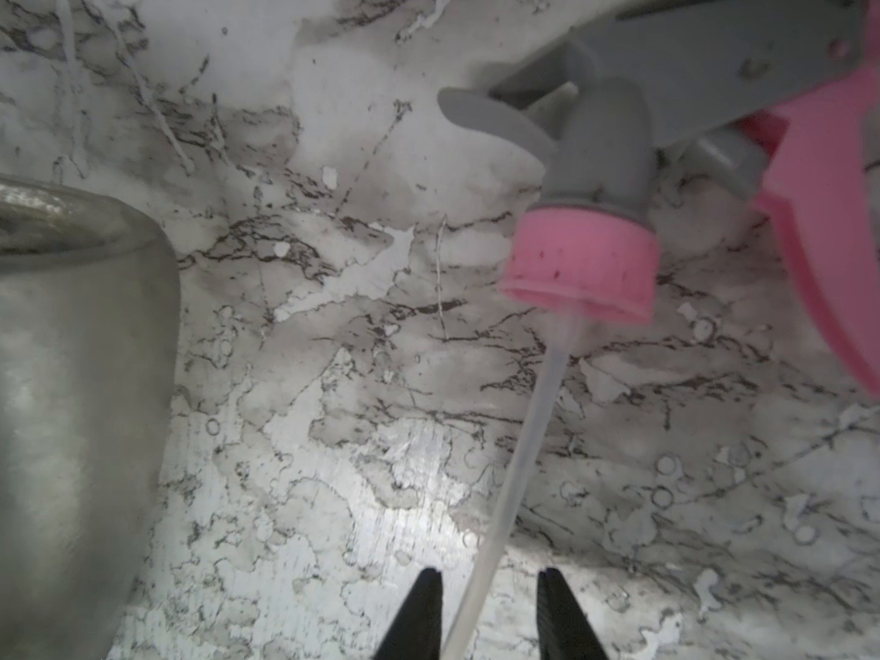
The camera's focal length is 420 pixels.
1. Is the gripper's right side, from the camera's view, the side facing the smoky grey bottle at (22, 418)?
No.
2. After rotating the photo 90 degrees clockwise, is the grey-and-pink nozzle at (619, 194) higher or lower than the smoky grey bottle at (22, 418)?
Lower.
